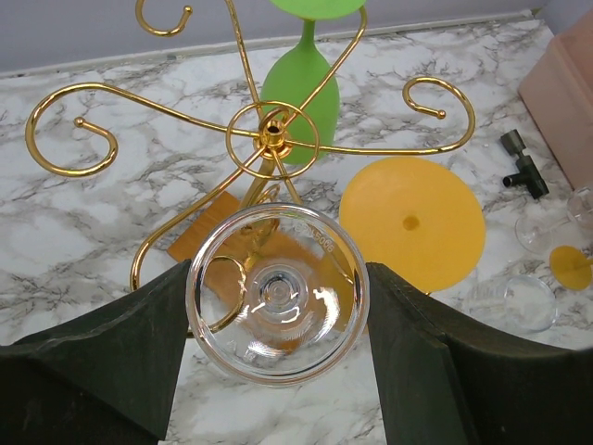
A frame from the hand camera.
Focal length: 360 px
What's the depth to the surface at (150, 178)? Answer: 54.2 cm
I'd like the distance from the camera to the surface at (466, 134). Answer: 22.0 cm
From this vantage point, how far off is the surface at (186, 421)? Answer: 44.2 cm
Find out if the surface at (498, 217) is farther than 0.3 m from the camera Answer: yes
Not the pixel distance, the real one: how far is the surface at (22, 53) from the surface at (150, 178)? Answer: 29.0 cm
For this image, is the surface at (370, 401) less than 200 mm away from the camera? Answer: no
